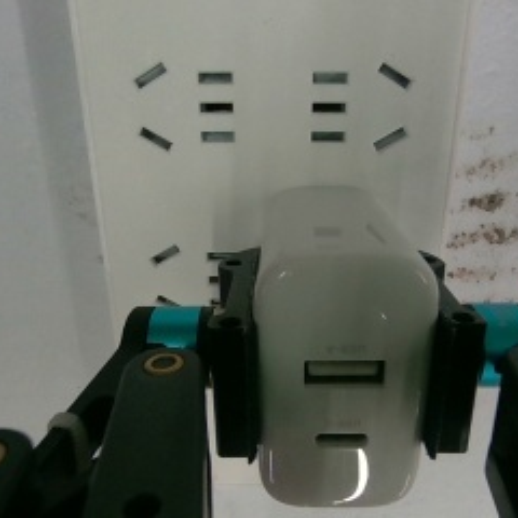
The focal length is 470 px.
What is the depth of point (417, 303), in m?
0.076
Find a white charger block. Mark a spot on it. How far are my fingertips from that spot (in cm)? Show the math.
Where the fingertips would meet: at (315, 285), depth ≈ 11.2 cm
White charger block: at (346, 283), depth ≈ 7.5 cm
Forward = object depth − fingertip depth = 7.5 − 11.2 = -3.7 cm
Right of the fingertips ≈ 0.2 cm
Down from the fingertips ≈ -0.2 cm
Straight-line distance = √(forward² + right² + down²) = √((-3.7)² + 0.2² + (-0.2)²) = 3.7 cm
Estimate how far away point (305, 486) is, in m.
0.088
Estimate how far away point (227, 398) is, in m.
0.079
